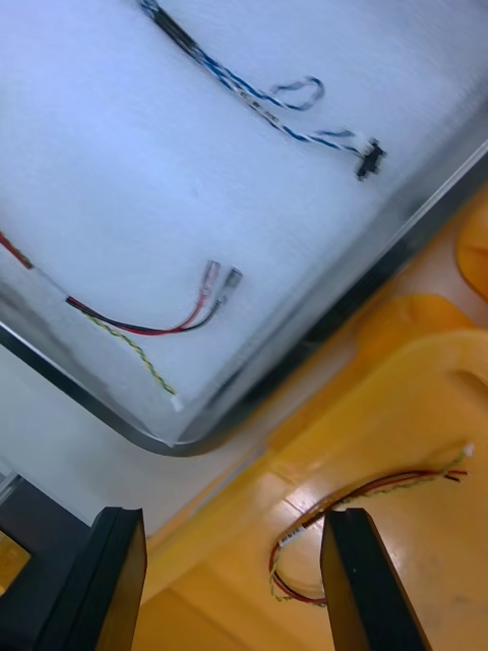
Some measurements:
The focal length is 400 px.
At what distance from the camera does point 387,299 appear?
18.9cm
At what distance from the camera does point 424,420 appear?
20.8cm
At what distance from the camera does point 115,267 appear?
20.5cm
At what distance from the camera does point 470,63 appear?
15.0cm
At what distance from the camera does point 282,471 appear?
15.8cm
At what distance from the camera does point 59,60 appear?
17.5cm
